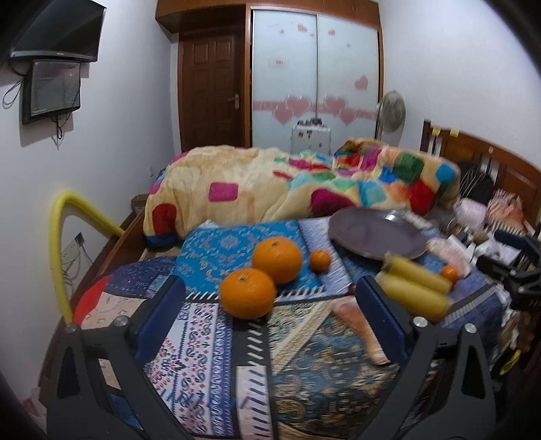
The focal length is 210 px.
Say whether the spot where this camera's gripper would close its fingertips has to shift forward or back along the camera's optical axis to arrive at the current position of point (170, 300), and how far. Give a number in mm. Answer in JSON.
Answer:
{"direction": "back", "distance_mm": 41}

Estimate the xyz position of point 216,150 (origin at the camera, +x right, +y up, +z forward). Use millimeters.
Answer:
(-243, 300, 866)

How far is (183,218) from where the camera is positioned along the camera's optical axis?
62.7 centimetres

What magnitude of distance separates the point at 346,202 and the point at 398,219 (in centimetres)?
21.6

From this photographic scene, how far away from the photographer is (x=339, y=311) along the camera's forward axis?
213 millimetres

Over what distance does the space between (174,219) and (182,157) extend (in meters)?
0.323

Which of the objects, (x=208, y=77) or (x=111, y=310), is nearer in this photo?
(x=111, y=310)

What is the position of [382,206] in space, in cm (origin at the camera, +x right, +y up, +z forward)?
(37.7, 4.1, 63.7)

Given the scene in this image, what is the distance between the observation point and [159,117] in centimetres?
193.2

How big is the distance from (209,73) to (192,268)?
8.971 ft

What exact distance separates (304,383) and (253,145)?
217.0 centimetres

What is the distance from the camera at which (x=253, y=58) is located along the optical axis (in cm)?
164.4

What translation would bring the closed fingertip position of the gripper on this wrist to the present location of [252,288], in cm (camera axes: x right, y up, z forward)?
(-2.0, -3.8, 7.7)

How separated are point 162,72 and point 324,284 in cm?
275.3

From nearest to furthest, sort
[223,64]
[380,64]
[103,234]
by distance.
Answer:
1. [103,234]
2. [380,64]
3. [223,64]

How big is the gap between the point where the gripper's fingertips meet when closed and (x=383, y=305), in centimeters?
7.3

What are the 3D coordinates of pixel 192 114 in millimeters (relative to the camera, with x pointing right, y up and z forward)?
(-1041, 1364, 2354)

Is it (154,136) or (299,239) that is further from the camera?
(154,136)

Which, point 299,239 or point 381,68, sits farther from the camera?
point 381,68

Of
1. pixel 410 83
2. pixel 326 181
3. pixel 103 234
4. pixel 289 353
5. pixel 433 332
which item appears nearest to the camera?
pixel 433 332

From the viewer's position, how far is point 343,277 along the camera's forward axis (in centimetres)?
27.4

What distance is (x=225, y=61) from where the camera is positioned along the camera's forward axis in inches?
80.55

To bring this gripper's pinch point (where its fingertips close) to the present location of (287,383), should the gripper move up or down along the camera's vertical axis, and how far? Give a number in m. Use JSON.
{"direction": "down", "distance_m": 0.114}

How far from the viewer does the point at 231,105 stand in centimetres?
235.0

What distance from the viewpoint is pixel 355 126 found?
6.694 ft

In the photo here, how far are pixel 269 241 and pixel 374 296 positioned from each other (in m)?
0.188

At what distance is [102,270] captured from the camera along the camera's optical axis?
1.237ft
